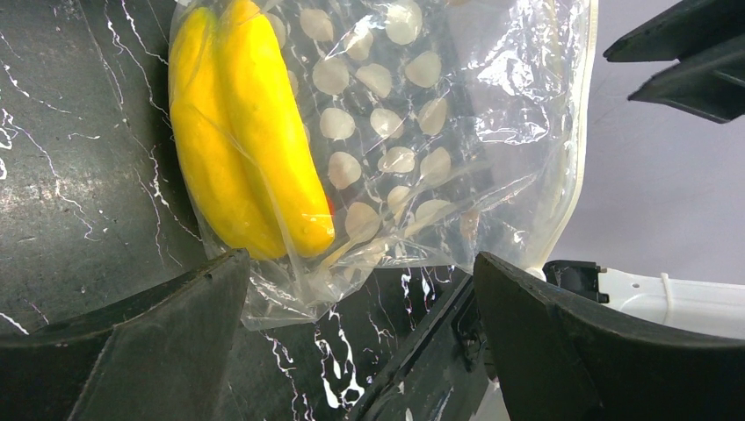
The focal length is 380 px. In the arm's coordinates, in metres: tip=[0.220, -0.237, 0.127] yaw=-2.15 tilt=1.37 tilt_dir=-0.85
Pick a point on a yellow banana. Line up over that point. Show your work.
Yellow banana: pixel (256, 91)
Going straight down, the gripper lands at: (198, 287)
Error right in the image ≈ -0.024 m (measured parallel to the ground, though from here the point appears right of the landing spot)
Error up in the image ≈ 0.087 m
Image right, in the arm's axes = (cos(yaw), sin(yaw)) = (cos(-2.15), sin(-2.15)) = (-0.547, -0.837)
Image up, in the arm's axes = (-sin(yaw), cos(yaw)) = (0.837, -0.547)
Move = error right × image right + error up × image up = -0.024 × (-0.547, -0.837) + 0.087 × (0.837, -0.547) = (0.086, -0.028) m
Goal = tip + move = (0.220, -0.237) + (0.086, -0.028) = (0.306, -0.265) m
Distance to move = √(0.086² + (-0.028)²) = 0.090 m
Lined up to begin with (within 0.02 m)? 0.090 ≥ 0.02, so no
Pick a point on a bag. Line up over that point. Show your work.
Bag: pixel (329, 196)
Going straight down, the gripper lands at: (198, 287)
Error right in the image ≈ 0.029 m
Error up in the image ≈ 0.047 m
Image right, in the arm's axes = (cos(yaw), sin(yaw)) = (cos(-2.15), sin(-2.15)) = (-0.547, -0.837)
Image up, in the arm's axes = (-sin(yaw), cos(yaw)) = (0.837, -0.547)
Move = error right × image right + error up × image up = 0.029 × (-0.547, -0.837) + 0.047 × (0.837, -0.547) = (0.023, -0.050) m
Goal = tip + move = (0.220, -0.237) + (0.023, -0.050) = (0.243, -0.287) m
Distance to move = √(0.023² + (-0.050)²) = 0.055 m
Lined up to begin with (within 0.02 m)? 0.055 ≥ 0.02, so no
